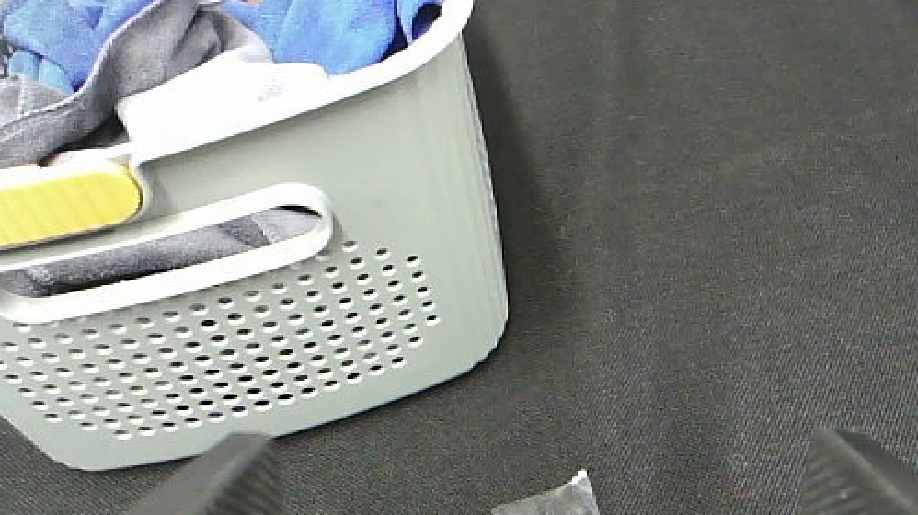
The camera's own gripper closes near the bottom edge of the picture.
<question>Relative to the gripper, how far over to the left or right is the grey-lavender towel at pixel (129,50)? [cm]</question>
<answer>left 18.8 centimetres</answer>
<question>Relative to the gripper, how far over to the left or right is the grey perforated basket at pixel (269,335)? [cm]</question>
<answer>left 10.5 centimetres</answer>
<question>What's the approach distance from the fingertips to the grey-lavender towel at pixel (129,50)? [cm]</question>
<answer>approximately 33.8 centimetres</answer>
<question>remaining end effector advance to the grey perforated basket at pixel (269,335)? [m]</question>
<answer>approximately 0.231 metres</answer>
